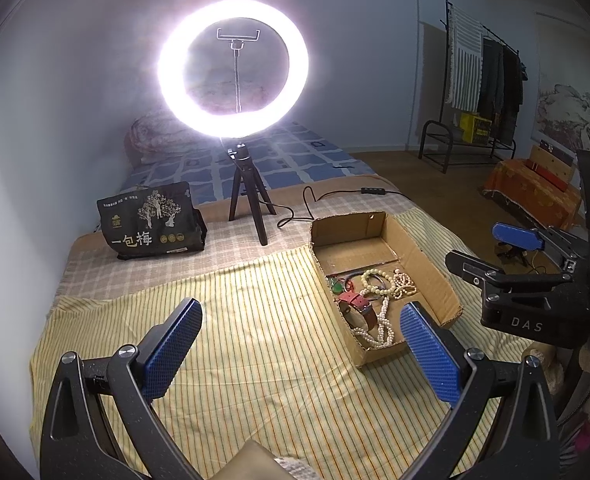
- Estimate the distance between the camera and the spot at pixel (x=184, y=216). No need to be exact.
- 43 cm.
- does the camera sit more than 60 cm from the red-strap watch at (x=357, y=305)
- No.
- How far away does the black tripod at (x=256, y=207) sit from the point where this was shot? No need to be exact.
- 48 cm.
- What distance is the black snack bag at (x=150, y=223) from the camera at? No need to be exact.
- 42 cm.
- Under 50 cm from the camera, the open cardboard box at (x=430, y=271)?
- Yes.
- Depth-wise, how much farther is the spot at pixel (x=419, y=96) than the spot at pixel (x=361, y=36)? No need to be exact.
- 41 cm.
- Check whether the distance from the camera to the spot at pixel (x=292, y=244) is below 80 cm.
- Yes.
